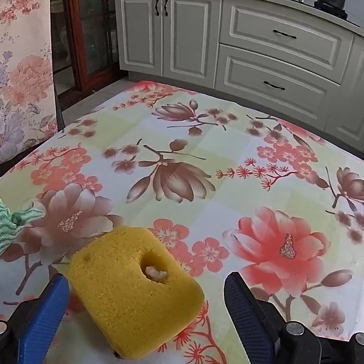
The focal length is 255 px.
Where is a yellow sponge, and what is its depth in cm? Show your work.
Position in the image: (135, 298)
Opposite edges: (91, 318), (175, 258)
Apparent size = √((175 - 91)² + (318 - 258)²) = 103 px
Actual size ≈ 5.2 cm
Depth = focal length · actual size / apparent size = 255 · 5.2 / 103 = 12.9 cm
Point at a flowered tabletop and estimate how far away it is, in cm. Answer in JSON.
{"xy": [289, 197], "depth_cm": 19.4}
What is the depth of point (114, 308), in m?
0.114
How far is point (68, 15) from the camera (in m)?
1.284
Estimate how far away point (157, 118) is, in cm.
27.4
